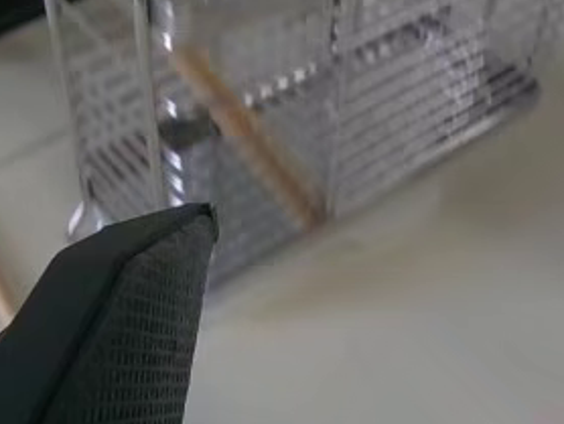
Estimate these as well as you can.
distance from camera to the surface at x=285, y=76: 0.367 metres.
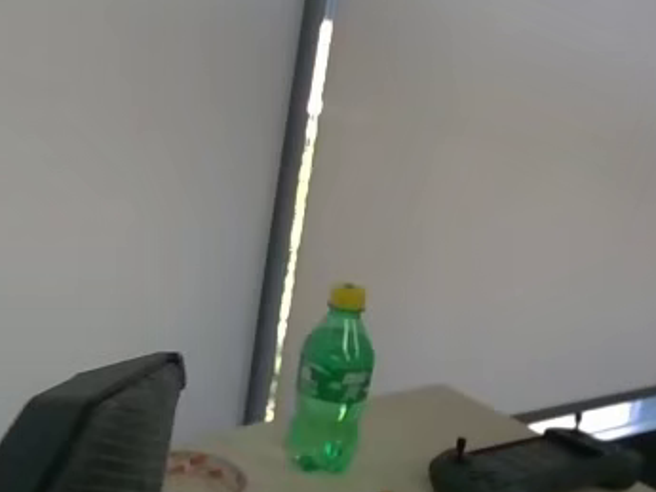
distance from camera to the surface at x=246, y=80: 0.862 metres.
